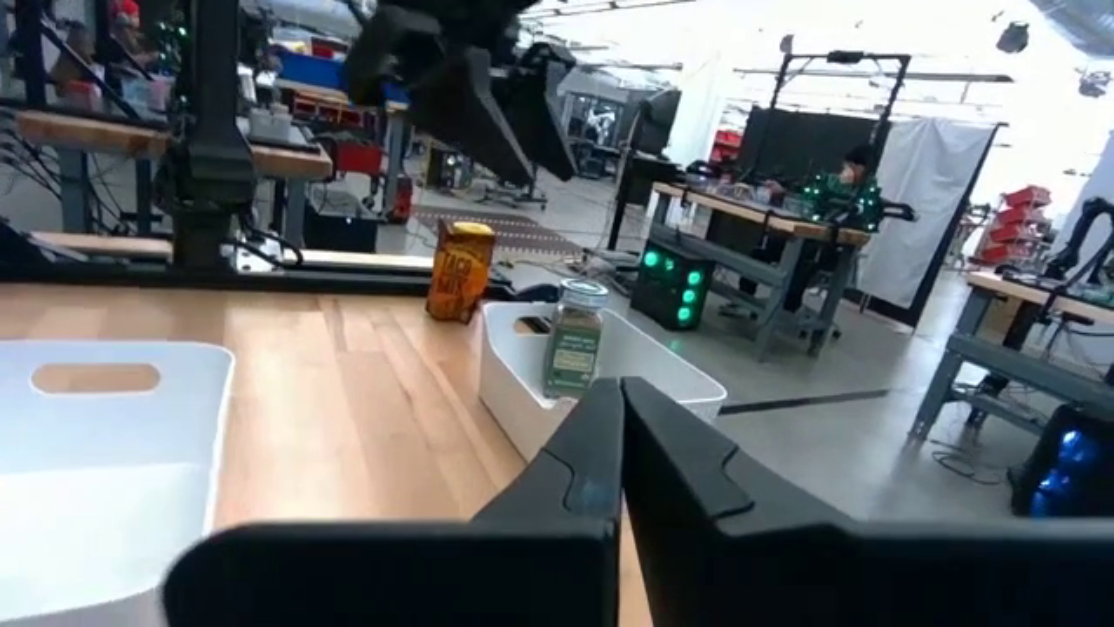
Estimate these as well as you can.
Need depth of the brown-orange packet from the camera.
approx. 0.67 metres

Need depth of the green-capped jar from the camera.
approx. 0.51 metres

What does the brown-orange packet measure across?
approx. 0.06 metres

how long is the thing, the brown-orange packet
approx. 0.12 metres

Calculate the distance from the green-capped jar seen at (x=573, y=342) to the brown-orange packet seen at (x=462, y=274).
approx. 0.21 metres

